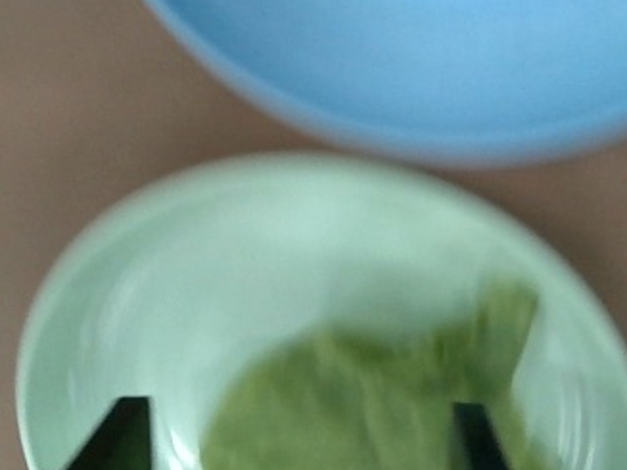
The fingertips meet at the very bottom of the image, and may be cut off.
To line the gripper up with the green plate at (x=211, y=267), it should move 3 centimeters left and 3 centimeters up.
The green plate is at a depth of 24 centimeters.
